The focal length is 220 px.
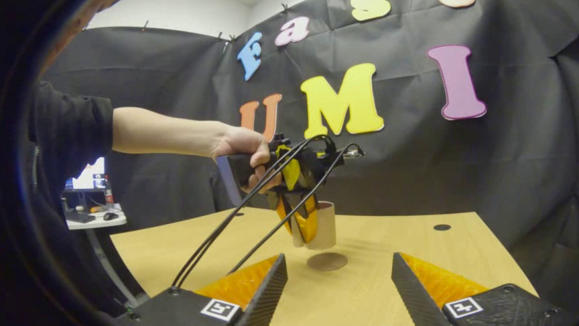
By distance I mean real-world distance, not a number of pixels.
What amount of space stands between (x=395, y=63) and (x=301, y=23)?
2.127 feet

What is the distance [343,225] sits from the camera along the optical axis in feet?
2.19

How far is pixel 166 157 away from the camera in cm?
120.2

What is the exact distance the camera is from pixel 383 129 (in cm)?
65.8

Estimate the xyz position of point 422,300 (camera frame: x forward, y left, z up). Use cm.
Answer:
(7.0, -6.1, -8.1)

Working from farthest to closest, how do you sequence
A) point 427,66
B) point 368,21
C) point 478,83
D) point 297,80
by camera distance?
point 297,80 → point 368,21 → point 427,66 → point 478,83

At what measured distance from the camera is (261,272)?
12.1 cm

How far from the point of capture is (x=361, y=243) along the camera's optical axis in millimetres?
489

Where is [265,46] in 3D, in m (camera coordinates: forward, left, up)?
(1.121, 0.192, 0.788)

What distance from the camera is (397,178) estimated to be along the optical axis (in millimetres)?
643

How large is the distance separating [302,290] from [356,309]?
0.11 m

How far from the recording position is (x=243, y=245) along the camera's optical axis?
608 mm

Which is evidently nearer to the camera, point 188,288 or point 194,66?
point 188,288

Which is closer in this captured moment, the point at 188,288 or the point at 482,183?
the point at 188,288

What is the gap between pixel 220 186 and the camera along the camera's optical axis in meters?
1.31

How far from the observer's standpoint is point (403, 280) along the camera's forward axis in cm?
10.3

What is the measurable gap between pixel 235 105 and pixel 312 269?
116.6 cm

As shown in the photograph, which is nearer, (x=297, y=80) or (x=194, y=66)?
(x=297, y=80)

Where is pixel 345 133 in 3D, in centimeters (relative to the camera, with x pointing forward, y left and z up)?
(76.2, -20.4, 12.6)

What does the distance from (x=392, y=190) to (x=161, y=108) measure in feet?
4.58

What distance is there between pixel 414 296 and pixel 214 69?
5.540 ft

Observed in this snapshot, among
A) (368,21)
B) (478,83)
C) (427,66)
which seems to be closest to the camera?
(478,83)

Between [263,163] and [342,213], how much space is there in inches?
22.68
